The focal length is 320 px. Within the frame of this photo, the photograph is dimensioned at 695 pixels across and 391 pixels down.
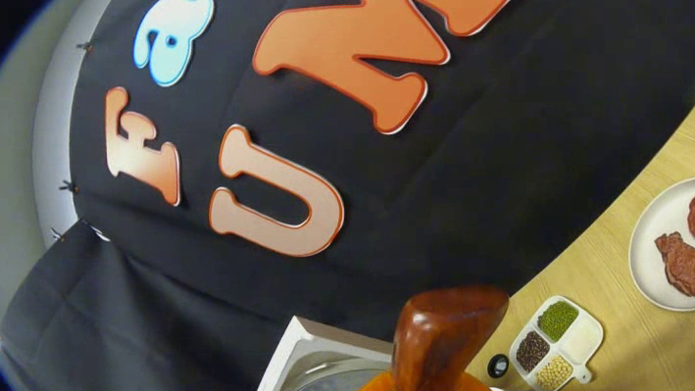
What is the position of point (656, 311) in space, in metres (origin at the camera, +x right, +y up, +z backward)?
(0.392, -0.164, -0.228)

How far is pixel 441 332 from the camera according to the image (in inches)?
2.77

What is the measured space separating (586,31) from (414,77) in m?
0.32

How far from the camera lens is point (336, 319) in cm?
82.6

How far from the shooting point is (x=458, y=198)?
55.5 centimetres

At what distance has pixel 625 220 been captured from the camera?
363mm

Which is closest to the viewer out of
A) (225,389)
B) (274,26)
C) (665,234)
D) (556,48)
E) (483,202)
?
(665,234)

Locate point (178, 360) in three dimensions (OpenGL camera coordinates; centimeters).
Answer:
(-47.6, -45.2, -62.6)

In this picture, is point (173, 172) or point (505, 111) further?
point (173, 172)

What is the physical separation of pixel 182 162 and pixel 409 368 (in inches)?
27.51

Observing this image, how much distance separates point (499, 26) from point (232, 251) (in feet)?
2.60

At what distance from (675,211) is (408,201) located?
469 millimetres

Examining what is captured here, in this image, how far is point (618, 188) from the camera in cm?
45.5

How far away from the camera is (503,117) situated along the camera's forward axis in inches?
18.05

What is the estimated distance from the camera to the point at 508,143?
479 mm

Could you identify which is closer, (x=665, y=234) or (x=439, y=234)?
(x=665, y=234)

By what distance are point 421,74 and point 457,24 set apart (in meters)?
0.11

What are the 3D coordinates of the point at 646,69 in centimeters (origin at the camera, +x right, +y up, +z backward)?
(51.1, 29.5, -32.7)

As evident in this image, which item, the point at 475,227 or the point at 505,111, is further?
the point at 475,227

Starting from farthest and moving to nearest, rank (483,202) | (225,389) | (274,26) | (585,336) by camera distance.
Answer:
1. (225,389)
2. (483,202)
3. (274,26)
4. (585,336)

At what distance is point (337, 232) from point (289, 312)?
0.37 metres

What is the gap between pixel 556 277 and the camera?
467 millimetres

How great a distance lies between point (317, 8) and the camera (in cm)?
42.5
